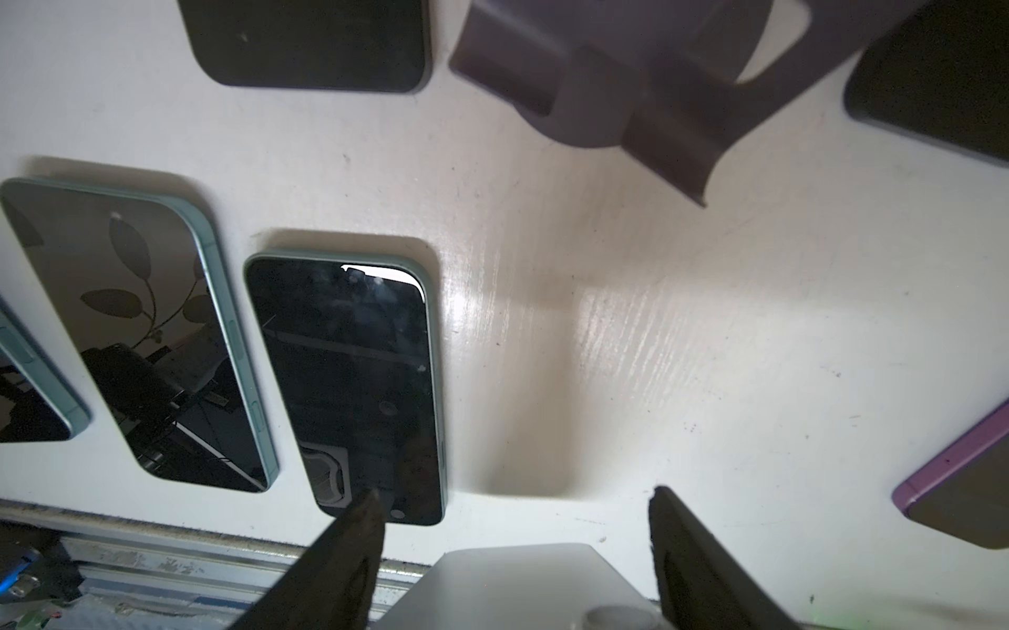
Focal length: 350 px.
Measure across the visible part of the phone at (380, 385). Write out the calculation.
True size ~ 7.3 cm
Opposite edges: (280, 391), (439, 383)
Apparent size = sqrt((439 - 280)**2 + (391 - 383)**2) = 159 px
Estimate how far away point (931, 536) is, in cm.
19.3
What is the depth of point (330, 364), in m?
0.151
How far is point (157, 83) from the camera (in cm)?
11.6
